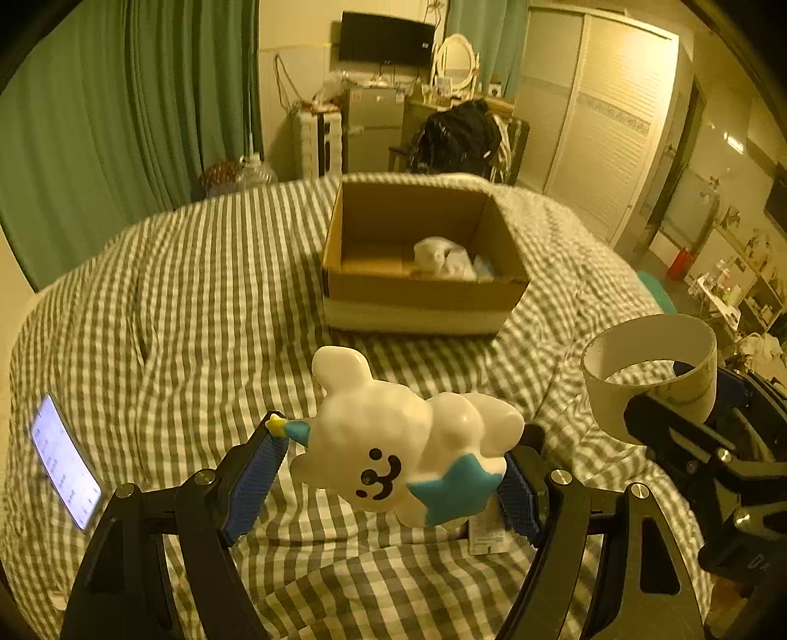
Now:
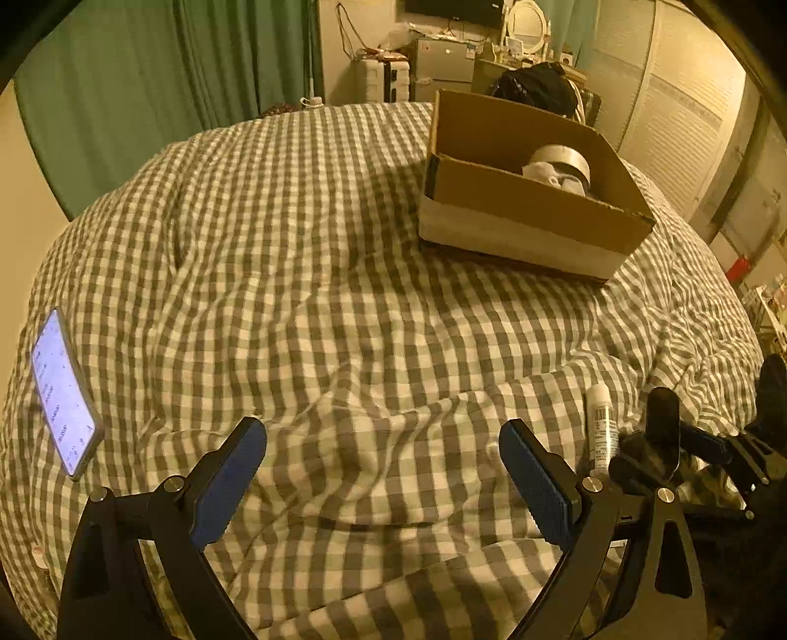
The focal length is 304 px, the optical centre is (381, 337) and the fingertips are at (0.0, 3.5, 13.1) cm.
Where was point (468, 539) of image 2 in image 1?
[372, 549]
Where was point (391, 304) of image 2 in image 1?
[307, 384]
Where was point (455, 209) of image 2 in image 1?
[348, 304]
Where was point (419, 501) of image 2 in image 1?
[332, 524]
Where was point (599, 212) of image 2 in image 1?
[471, 287]
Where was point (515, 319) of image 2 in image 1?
[404, 385]
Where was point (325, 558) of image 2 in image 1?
[273, 564]
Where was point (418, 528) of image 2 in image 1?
[336, 542]
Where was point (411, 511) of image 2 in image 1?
[327, 531]
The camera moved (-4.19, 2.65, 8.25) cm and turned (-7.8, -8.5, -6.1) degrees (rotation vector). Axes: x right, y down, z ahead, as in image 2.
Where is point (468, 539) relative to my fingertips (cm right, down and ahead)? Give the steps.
Same point in image 1: (372, 549)
Lens distortion: too large to triangulate
Depth: about 13.6 cm
Right of the camera: about 4.8 cm
Down from the camera: about 11.1 cm
Offset = (right, down, depth) - fingertips = (4.8, 11.1, 13.6) - (0.0, 3.5, 13.1) = (4.8, 7.6, 0.5) cm
Would closing now pinch that exact spot? no
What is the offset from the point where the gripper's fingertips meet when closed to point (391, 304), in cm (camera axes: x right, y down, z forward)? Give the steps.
Same point in image 1: (307, 384)
Lens distortion: too large to triangulate
Depth: about 24.4 cm
Right of the camera = (x - centre x) * depth / focal length = (391 - 381) * 24.4 / 304 = 0.8 cm
Down from the camera = (y - centre y) * depth / focal length = (304 - 337) * 24.4 / 304 = -2.6 cm
Offset = (right, down, depth) - fingertips = (0.8, -2.6, 24.4) - (0.0, 3.5, 13.1) = (0.8, -6.1, 11.3) cm
Would closing now pinch that exact spot? no
